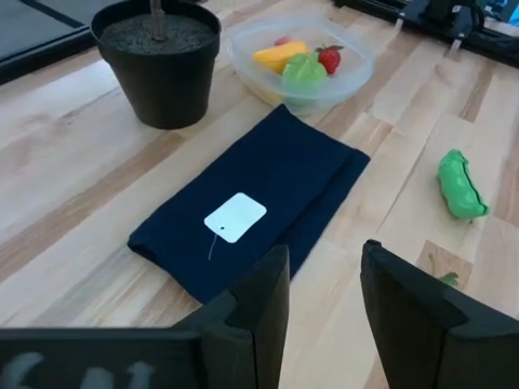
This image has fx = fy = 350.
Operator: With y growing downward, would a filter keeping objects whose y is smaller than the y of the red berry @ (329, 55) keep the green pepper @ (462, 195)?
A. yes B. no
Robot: B
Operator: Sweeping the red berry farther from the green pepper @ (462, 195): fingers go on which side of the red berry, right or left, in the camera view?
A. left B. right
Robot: B
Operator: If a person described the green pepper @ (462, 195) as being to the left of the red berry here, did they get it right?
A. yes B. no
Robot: B
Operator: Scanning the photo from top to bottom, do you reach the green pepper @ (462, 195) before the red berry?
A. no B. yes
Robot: A
